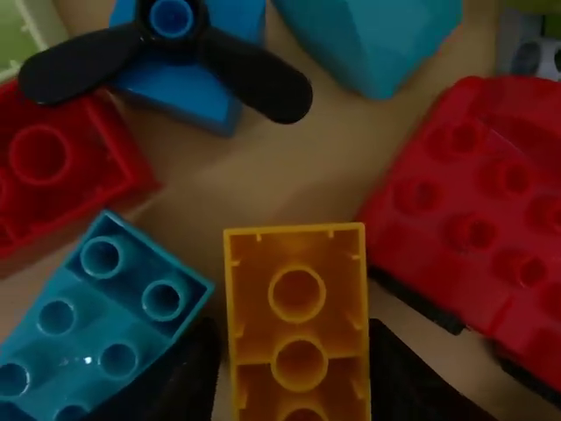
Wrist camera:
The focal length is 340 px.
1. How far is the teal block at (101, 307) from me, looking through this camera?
It's roughly 0.078 meters from the lens.
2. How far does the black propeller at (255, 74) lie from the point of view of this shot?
About 0.075 meters.
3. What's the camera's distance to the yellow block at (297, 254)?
Looks like 0.082 meters.
